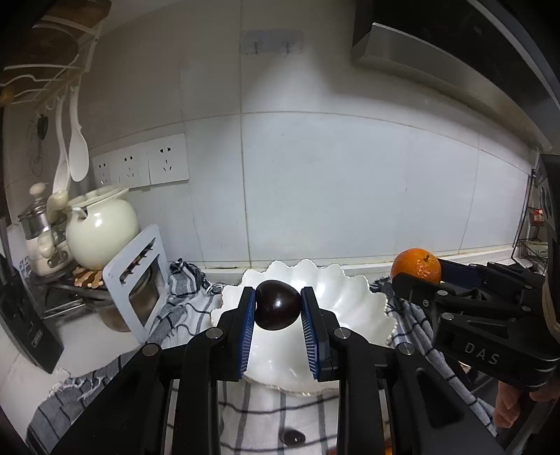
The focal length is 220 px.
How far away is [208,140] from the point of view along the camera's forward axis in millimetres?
347

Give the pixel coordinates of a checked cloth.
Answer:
(265, 413)

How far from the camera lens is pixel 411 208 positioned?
411 millimetres

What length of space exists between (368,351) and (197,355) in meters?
0.06

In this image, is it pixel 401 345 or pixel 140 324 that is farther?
pixel 140 324

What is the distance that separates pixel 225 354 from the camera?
69 mm

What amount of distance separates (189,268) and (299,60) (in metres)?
0.46

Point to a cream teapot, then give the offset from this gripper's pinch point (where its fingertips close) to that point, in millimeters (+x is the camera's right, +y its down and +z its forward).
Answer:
(102,228), offset (-284, -50, 132)

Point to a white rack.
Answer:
(139, 279)

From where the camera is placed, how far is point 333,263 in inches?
16.56

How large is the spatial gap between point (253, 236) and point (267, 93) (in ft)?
0.91

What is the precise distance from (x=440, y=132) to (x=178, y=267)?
0.64 meters

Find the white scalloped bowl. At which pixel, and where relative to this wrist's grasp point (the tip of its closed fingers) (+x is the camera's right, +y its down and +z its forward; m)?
[354,301], offset (0.145, 0.085, 0.247)

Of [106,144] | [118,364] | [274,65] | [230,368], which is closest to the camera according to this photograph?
[230,368]

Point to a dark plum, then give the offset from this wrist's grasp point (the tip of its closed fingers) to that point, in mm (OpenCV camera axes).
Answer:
[277, 304], offset (0, 1, -19)

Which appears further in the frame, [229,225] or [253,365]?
[229,225]

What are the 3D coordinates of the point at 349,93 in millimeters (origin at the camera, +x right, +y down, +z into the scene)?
(130, -263, 312)

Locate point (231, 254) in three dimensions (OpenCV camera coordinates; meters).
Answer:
(-0.097, 0.036, 0.451)

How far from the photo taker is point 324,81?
0.993ft

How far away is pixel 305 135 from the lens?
1.145ft

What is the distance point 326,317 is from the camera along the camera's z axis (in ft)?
0.30

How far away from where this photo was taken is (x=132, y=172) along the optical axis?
35.6 centimetres
